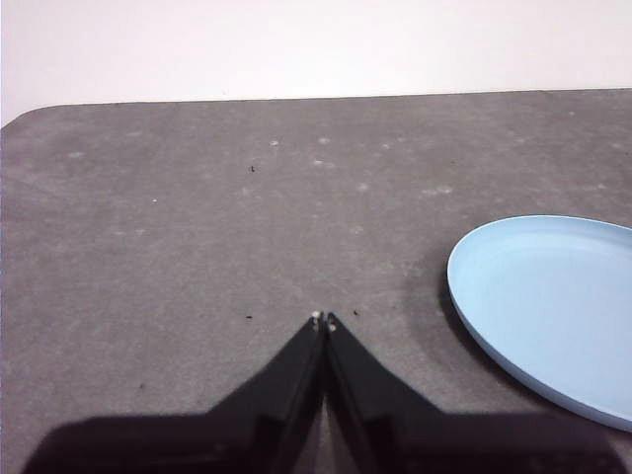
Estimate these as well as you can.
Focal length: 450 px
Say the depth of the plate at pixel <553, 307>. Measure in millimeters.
306 mm, roughly.

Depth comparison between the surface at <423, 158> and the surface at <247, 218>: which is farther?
I think the surface at <423, 158>.

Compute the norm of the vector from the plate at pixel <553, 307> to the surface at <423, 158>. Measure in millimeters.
I'd say 267 mm.

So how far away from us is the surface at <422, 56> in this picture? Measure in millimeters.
714 mm, roughly.

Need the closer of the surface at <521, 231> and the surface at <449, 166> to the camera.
Looks like the surface at <521, 231>.

